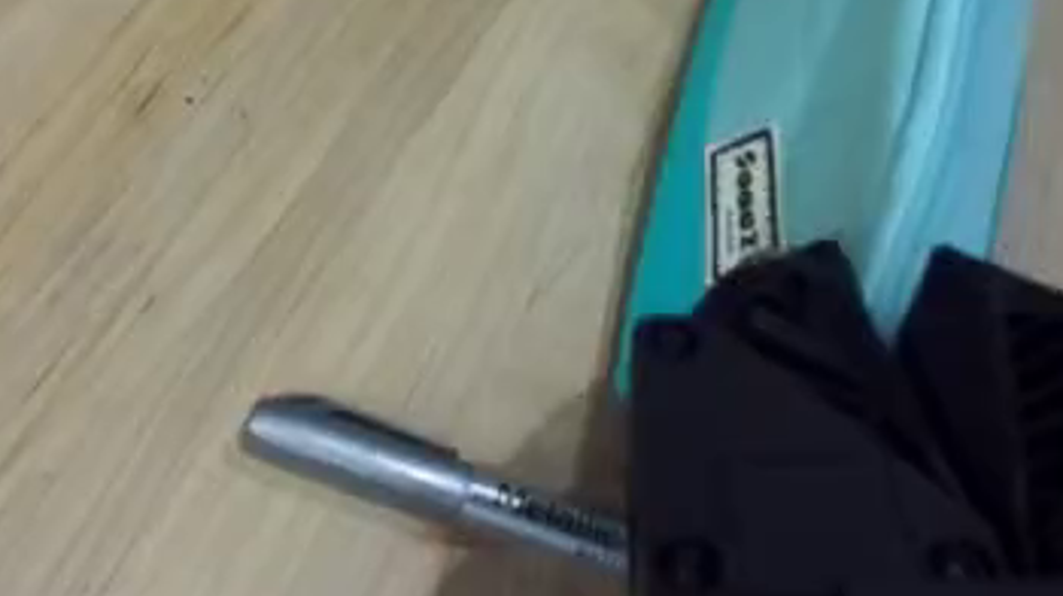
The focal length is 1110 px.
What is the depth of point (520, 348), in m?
0.248
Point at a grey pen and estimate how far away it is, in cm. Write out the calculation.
Location: (320, 439)
Edges: (426, 518), (453, 450)
Size in pixels = sqrt((453 - 426)**2 + (518 - 450)**2) = 73 px
Real size ~ 1.4 cm
Depth = focal length * real size / size in pixels = 1110 * 1.4 / 73 = 21.3 cm
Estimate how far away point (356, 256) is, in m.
0.247
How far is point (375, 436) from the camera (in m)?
0.218
